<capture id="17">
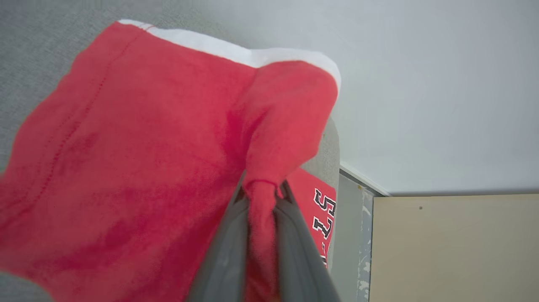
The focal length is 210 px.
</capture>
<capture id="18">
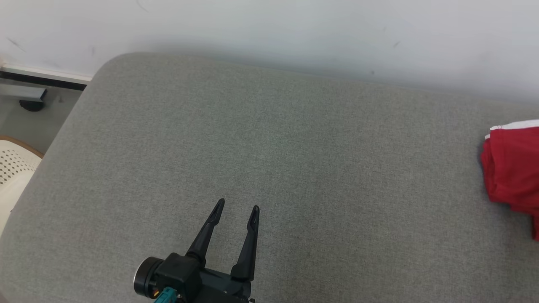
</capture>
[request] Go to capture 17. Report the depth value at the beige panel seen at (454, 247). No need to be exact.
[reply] 79 cm
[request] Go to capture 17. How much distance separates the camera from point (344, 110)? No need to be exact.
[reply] 52 cm
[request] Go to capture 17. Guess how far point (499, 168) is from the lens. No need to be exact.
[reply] 62 cm
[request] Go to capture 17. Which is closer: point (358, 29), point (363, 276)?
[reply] point (358, 29)
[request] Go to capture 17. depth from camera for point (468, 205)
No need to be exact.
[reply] 80 cm
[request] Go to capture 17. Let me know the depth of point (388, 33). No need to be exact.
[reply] 33 cm
